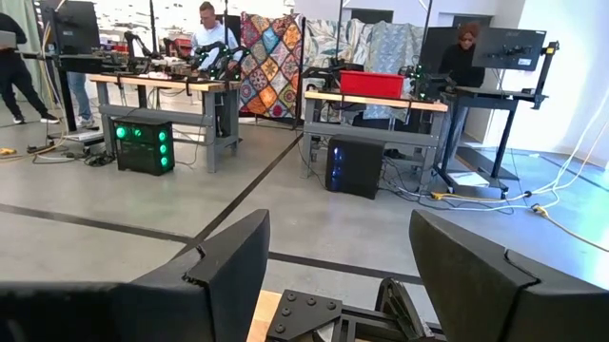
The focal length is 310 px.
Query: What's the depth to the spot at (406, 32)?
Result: 480.1 cm
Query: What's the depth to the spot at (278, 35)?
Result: 490.9 cm
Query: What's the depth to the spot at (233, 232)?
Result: 8.6 cm
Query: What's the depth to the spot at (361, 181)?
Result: 271.2 cm
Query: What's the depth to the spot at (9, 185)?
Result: 244.2 cm
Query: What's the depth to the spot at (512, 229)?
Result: 238.6 cm
